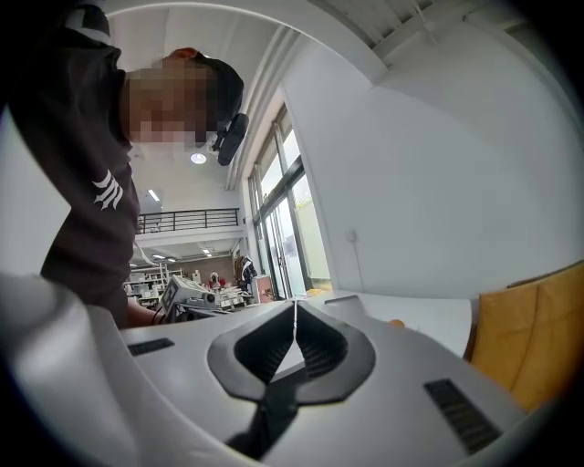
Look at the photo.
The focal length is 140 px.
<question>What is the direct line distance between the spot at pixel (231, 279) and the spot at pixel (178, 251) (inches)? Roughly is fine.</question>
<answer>roughly 112in</answer>
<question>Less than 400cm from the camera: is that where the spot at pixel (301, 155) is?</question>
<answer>yes</answer>
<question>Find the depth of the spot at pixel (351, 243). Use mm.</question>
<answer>roughly 1200mm</answer>
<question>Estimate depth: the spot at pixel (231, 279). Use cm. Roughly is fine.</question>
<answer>roughly 637cm</answer>
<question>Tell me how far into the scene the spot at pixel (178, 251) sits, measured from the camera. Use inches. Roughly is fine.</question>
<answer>roughly 199in</answer>
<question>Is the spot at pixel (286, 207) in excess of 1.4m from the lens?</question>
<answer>yes</answer>
